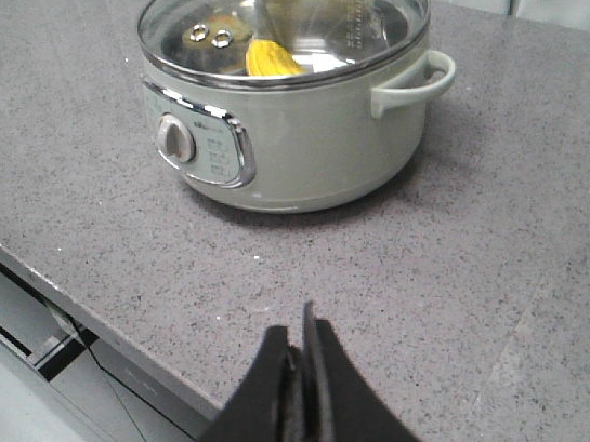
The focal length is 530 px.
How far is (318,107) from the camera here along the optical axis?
0.371 metres

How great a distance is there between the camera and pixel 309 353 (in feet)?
0.324

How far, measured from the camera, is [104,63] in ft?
2.286

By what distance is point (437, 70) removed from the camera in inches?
15.98

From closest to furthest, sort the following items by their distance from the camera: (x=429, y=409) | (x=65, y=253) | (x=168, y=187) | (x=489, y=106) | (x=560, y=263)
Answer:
(x=429, y=409), (x=560, y=263), (x=65, y=253), (x=168, y=187), (x=489, y=106)

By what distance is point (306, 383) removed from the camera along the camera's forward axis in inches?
3.79

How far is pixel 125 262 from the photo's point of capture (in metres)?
0.438

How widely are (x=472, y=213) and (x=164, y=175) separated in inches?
11.32

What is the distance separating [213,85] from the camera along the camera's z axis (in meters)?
0.372

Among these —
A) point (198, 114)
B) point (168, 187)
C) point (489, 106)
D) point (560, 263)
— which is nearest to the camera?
point (198, 114)

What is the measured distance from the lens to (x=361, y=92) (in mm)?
374

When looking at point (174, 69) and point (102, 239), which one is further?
point (102, 239)

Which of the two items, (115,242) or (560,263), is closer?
(560,263)

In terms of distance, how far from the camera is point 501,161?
1.641 feet

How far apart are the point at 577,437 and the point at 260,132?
276 mm

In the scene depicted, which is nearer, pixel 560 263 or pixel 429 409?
pixel 429 409

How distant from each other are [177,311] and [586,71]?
0.517 meters

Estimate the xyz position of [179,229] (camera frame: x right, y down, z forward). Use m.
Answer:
(-0.101, 0.008, 0.463)

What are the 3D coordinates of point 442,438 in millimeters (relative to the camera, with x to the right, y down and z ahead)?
(87, 129, 319)

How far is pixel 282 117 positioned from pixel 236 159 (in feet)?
0.161

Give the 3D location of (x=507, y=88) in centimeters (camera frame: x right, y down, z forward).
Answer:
(23.3, -14.6, 59.2)

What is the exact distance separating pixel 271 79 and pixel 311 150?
6.2 centimetres

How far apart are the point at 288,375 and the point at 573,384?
31.2 cm
